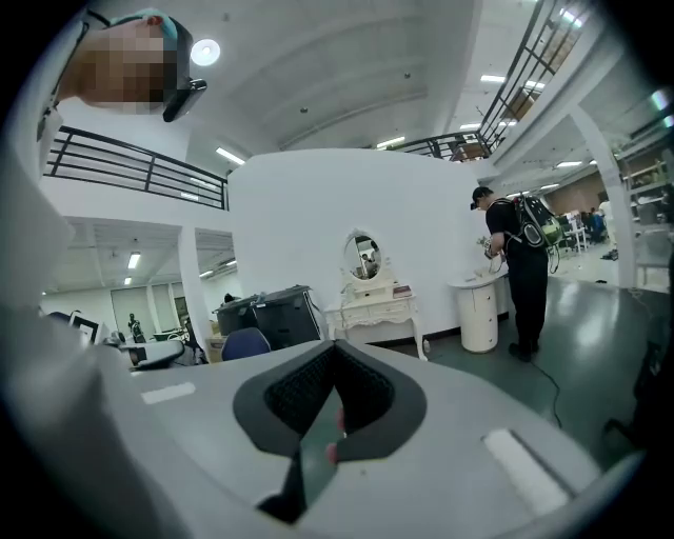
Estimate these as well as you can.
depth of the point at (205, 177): 7.9 feet
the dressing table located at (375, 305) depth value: 5.0 feet
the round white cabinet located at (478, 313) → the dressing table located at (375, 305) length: 3.2 feet
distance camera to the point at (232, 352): 3.7 feet
